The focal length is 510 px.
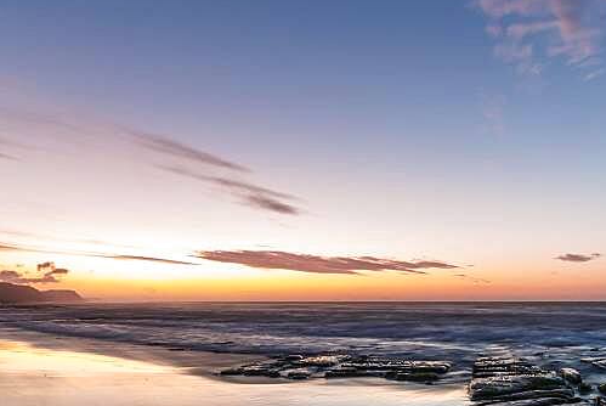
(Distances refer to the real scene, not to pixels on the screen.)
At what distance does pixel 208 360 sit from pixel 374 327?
128 ft

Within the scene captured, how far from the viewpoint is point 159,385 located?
21625mm

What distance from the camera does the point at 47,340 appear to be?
48.9m

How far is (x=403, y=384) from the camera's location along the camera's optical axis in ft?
66.6

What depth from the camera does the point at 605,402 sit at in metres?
14.4

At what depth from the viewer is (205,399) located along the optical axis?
1817 cm

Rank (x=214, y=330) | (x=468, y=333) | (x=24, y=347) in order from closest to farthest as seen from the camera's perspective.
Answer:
(x=24, y=347), (x=468, y=333), (x=214, y=330)

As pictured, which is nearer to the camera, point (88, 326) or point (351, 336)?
point (351, 336)

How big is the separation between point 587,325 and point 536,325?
7385 millimetres

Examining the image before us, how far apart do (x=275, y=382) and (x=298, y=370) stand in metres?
3.23

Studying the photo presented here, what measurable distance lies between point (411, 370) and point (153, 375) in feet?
39.8

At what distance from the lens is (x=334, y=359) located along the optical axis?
29.4m

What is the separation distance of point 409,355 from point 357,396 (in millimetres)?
16560

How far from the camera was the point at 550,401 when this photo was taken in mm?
14737

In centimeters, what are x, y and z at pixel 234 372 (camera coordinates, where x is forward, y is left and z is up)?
(2497, 311, -838)

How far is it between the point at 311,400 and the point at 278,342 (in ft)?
96.3

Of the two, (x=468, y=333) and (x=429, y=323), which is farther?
(x=429, y=323)

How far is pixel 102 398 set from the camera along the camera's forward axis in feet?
62.3

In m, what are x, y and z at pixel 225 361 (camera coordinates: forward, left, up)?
(31.13, 4.41, -9.74)

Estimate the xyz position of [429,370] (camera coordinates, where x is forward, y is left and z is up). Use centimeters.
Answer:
(2306, -605, -813)

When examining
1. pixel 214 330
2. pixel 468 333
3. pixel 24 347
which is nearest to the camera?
pixel 24 347

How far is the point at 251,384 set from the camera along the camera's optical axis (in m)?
21.3

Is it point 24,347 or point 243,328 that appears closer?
point 24,347
